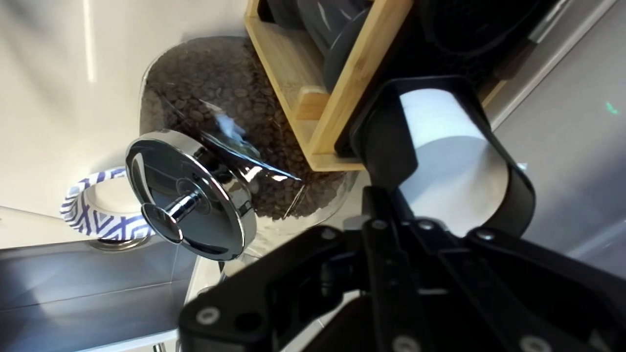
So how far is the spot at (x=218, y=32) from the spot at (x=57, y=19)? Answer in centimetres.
13.4 centimetres
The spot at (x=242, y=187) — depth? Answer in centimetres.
27.4 centimetres
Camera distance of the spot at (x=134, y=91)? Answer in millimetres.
380 millimetres
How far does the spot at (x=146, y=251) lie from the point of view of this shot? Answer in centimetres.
105.2 centimetres
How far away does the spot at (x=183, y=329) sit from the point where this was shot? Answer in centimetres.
7.9 centimetres
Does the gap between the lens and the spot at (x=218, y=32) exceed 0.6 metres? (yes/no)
no
